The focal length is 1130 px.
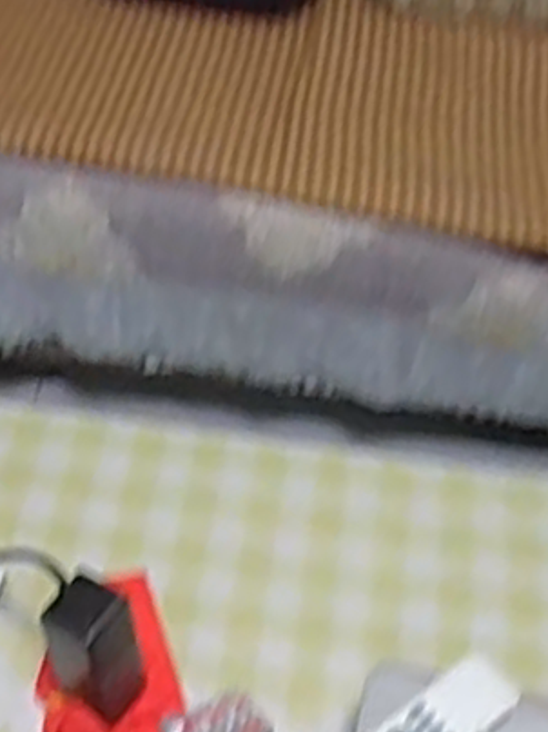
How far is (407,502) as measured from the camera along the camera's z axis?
103.3cm

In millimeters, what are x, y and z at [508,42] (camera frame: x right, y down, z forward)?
(335, -463, 1696)

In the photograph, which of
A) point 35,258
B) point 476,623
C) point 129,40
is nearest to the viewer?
point 476,623

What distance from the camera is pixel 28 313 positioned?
1.526 m

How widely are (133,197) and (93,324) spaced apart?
0.648ft

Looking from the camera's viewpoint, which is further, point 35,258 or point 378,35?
point 378,35

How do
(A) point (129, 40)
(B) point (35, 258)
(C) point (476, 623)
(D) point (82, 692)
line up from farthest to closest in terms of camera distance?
(A) point (129, 40)
(B) point (35, 258)
(C) point (476, 623)
(D) point (82, 692)

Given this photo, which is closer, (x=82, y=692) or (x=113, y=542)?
(x=82, y=692)

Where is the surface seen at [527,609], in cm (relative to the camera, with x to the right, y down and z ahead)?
(21.5, 20.8, 97.5)

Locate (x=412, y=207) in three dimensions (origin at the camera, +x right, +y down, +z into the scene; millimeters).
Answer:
(170, -194, 1436)

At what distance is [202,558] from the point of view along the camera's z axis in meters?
0.983

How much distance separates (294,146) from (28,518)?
68.8cm

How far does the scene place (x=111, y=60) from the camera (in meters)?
1.606

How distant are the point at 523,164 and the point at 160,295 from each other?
0.513 meters

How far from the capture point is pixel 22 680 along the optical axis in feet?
2.907

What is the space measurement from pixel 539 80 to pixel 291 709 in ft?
3.582

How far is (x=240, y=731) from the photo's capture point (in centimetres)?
87.8

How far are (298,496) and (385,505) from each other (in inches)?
3.10

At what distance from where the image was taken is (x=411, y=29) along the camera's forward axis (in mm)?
1705

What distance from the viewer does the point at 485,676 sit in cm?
81.2

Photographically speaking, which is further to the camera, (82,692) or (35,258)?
(35,258)

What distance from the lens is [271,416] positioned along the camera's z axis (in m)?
1.782

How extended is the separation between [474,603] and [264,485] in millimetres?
215
